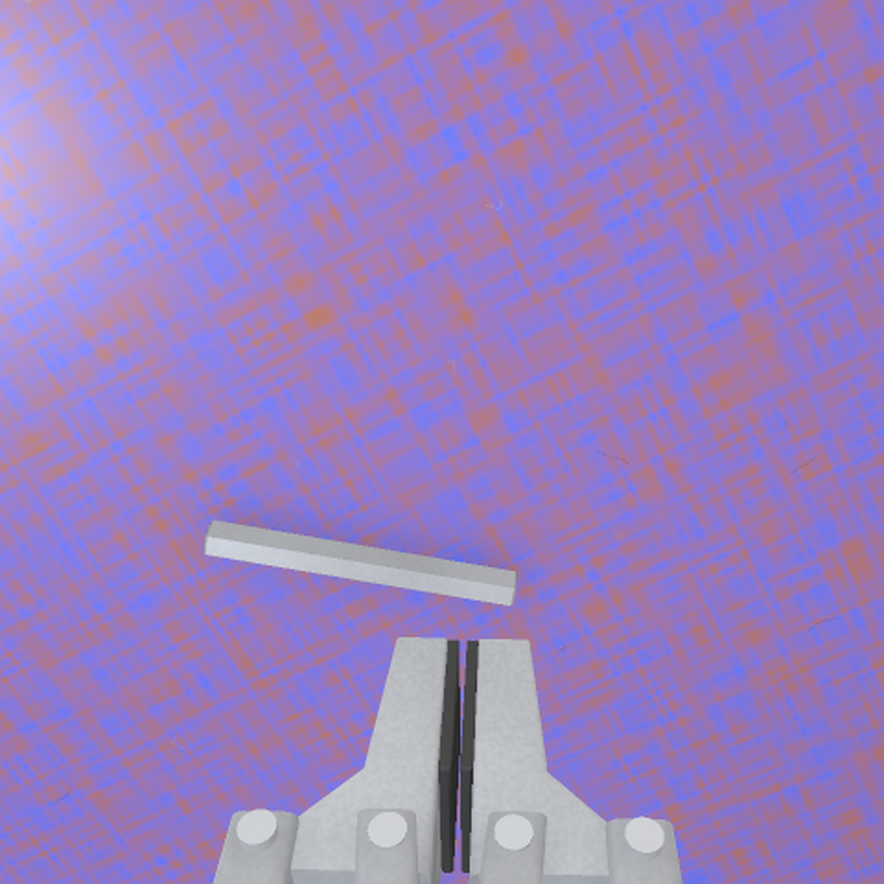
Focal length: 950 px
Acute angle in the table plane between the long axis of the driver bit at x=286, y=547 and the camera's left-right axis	9°
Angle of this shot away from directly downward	20°
